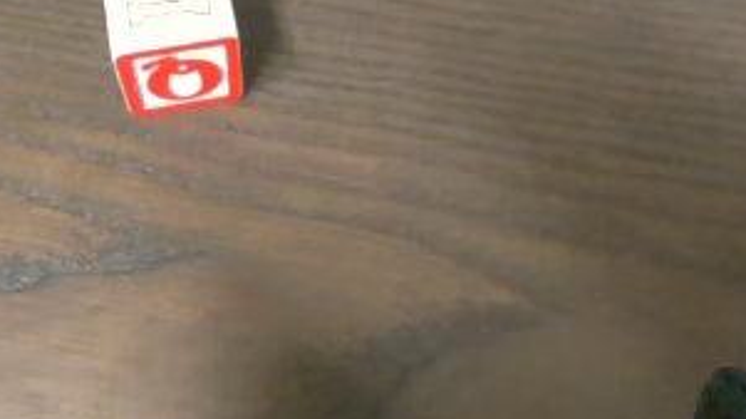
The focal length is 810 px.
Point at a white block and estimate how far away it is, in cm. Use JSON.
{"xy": [172, 28], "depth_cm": 18.8}
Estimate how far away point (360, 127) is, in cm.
21.0
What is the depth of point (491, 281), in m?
0.191
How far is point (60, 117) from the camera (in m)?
0.211
